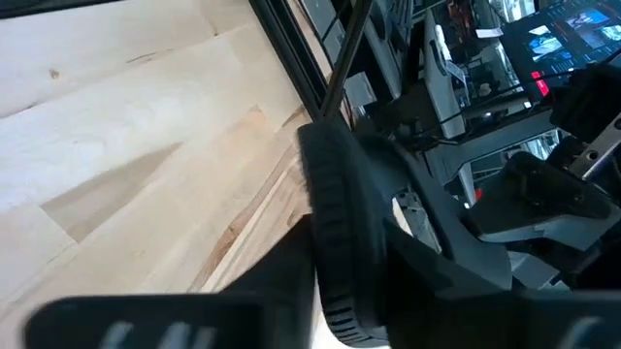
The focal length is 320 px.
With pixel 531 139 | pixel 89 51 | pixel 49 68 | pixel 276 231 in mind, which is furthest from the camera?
pixel 531 139

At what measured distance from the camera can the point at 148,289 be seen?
0.228 m

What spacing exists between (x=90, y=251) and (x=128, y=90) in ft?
0.422

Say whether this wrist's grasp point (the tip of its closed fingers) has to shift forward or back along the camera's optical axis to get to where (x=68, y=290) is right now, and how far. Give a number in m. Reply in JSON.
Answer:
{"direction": "forward", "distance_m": 0.079}

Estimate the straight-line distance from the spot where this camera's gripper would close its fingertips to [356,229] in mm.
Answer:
23

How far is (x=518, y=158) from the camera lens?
207 millimetres

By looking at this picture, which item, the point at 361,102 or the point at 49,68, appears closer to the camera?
the point at 49,68

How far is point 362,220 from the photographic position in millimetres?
87

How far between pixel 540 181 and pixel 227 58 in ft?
1.089

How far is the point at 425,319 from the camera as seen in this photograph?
0.062 metres

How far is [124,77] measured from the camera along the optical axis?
25.2 centimetres

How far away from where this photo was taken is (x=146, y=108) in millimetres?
262

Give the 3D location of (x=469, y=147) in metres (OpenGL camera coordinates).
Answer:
(0.231, 0.042, -0.477)

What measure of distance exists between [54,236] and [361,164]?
7.84 inches

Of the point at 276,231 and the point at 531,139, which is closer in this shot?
the point at 276,231

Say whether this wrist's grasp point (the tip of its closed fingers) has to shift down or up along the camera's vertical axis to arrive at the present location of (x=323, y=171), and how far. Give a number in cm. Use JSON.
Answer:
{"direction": "up", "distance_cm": 2.0}

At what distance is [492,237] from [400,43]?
79.7 centimetres

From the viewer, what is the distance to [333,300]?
0.285 ft

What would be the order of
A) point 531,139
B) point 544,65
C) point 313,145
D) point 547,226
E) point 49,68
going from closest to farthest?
point 313,145 < point 547,226 < point 49,68 < point 531,139 < point 544,65

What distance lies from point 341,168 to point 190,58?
0.288 m

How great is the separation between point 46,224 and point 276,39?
37.0 cm

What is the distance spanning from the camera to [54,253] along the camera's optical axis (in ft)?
0.611

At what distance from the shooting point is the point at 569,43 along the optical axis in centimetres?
86.4

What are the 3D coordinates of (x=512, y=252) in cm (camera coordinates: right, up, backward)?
(11.2, -4.4, -17.9)

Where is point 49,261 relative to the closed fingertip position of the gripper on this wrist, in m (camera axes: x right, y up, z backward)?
(-0.168, -0.032, -0.074)

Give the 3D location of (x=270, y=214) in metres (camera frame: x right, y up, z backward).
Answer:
(-0.054, -0.046, -0.366)

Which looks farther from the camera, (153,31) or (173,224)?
(153,31)
